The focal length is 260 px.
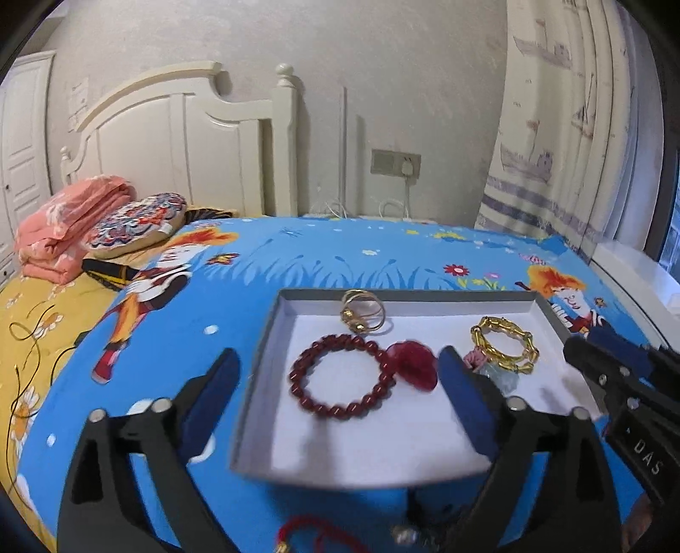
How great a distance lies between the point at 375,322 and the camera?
0.25 m

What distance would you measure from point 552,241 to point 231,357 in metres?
0.65

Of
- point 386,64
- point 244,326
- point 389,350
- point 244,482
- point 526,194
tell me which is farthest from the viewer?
point 386,64

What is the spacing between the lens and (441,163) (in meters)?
0.82

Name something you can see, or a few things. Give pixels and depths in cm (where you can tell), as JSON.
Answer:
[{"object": "gold bamboo-style bangle", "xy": [505, 348]}, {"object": "patterned cushion", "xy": [140, 221], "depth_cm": 56.0}, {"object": "folded pink blanket", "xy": [72, 225]}, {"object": "white headboard", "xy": [178, 141], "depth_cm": 78.1}, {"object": "red flower charm", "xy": [414, 368], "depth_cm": 18.2}, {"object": "thin red cord", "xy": [297, 528]}]

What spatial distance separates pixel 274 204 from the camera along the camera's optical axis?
91.9 centimetres

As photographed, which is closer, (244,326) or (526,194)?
(244,326)

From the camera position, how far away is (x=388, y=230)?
440 millimetres

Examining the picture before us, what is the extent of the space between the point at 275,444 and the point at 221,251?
0.29 metres

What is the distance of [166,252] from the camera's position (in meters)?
0.35

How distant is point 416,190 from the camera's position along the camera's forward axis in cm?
88.5

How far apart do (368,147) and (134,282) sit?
806mm

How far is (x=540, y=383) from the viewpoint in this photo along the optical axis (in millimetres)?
173

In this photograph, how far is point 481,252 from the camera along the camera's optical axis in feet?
1.29

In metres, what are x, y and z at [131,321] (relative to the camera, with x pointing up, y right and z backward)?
(-0.048, -0.241, -0.232)

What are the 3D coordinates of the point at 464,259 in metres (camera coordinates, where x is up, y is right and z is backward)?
(0.031, 0.190, -0.366)

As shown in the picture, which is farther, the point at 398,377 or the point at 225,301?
the point at 225,301

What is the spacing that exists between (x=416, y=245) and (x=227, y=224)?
332mm
